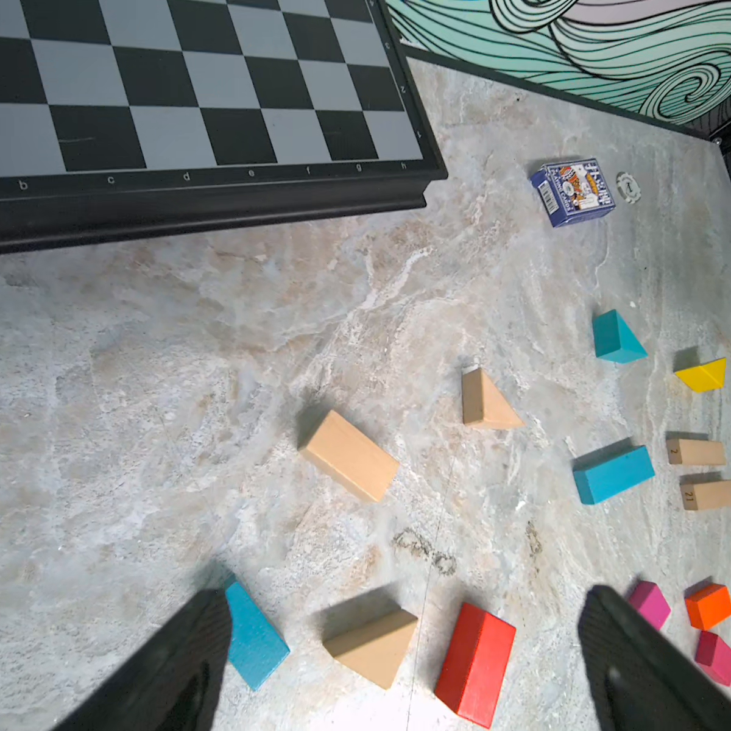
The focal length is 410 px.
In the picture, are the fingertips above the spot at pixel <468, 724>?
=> yes
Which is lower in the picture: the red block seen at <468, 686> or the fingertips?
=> the red block seen at <468, 686>
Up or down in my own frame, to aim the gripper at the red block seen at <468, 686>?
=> down
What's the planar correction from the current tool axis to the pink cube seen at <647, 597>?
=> 21.5 cm right / 23.8 cm down
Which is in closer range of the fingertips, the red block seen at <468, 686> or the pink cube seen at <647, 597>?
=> the red block
